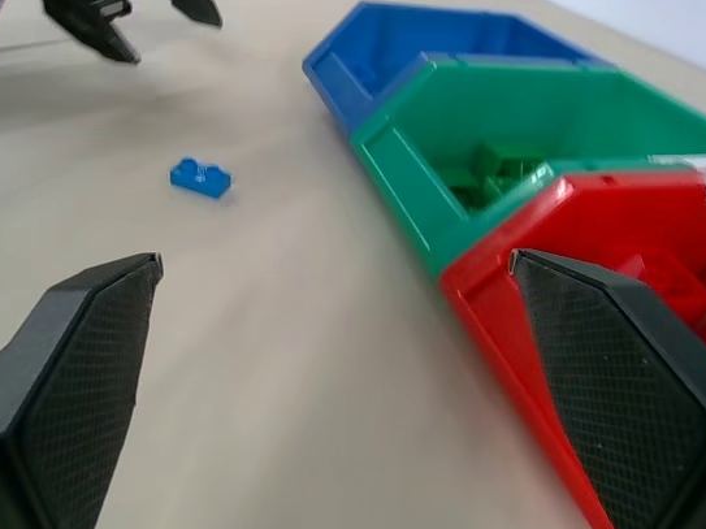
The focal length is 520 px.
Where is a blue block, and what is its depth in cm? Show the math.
Pixel: (200, 178)
Edges: (172, 168), (229, 186)
Span in the image = √((229 - 172)² + (186 - 168)²) = 60 px
Actual span ≈ 3.4 cm
Depth = focal length · actual span / span in the image = 520 · 3.4 / 60 = 29.5 cm
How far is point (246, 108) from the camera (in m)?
0.382
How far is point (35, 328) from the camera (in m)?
0.067
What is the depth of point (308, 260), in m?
0.256
